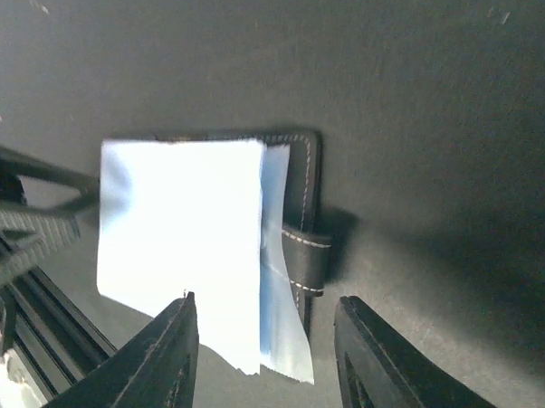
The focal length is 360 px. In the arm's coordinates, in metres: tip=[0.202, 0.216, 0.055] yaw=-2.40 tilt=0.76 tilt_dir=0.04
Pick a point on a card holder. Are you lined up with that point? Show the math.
Card holder: at (307, 249)
Going straight down, the gripper lands at: (343, 278)
Gap right in the picture ≈ -0.008 m
Gap up in the picture ≈ 0.012 m
Picture right, in the arm's axes = (cos(yaw), sin(yaw)) = (cos(-2.40), sin(-2.40)) = (-0.737, -0.675)
Picture up, in the arm's axes = (-sin(yaw), cos(yaw)) = (0.675, -0.737)
Move = gap right * picture right + gap up * picture up = -0.008 * (-0.737, -0.675) + 0.012 * (0.675, -0.737) = (0.014, -0.003) m
Goal = tip + move = (0.202, 0.216) + (0.014, -0.003) = (0.216, 0.213) m
Distance to move = sqrt(0.014^2 + (-0.003)^2) = 0.014 m
Lined up (within 0.02 m)? 0.014 < 0.02, so yes
